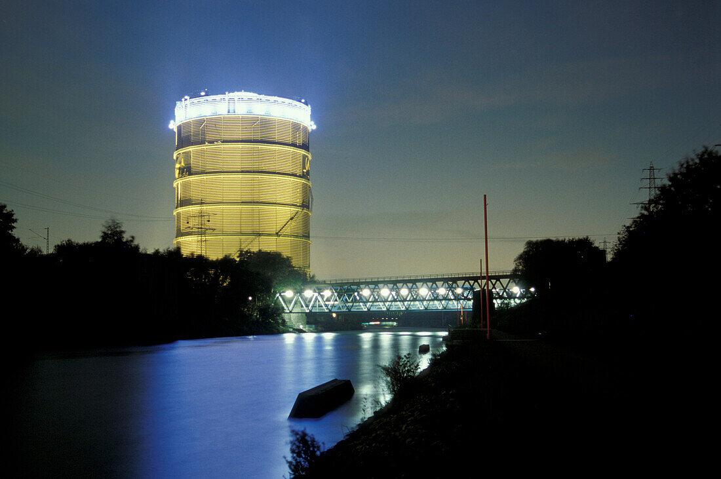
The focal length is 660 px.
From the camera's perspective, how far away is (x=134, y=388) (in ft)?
70.1

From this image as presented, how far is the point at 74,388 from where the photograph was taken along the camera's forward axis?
21.0m

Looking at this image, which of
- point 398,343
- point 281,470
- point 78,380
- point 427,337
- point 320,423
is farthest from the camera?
point 427,337

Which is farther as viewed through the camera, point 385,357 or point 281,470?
point 385,357

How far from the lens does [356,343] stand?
60531 millimetres

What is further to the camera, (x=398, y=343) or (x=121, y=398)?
(x=398, y=343)

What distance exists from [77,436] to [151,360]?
2377 cm

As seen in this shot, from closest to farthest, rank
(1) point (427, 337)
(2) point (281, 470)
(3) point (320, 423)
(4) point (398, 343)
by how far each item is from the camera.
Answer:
(2) point (281, 470)
(3) point (320, 423)
(4) point (398, 343)
(1) point (427, 337)

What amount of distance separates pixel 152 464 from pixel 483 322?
44323mm

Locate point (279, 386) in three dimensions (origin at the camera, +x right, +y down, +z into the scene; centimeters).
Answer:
(-284, 517, 2306)

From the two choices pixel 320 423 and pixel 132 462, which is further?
pixel 320 423

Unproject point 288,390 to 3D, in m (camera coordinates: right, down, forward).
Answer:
(-2.38, 5.01, 21.80)

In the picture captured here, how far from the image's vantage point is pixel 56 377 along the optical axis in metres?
25.2

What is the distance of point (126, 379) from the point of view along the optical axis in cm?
2420

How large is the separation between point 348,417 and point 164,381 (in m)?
12.1

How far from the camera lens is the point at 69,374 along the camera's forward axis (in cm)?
2638

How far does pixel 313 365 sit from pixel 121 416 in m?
18.3

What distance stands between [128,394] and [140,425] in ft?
20.6

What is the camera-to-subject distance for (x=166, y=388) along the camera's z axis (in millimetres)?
21734

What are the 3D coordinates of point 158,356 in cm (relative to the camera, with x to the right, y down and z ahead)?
(-1220, 704, 3972)

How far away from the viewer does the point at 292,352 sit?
4506 cm

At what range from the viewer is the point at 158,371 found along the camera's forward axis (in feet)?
93.3

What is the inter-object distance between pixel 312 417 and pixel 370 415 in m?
1.28
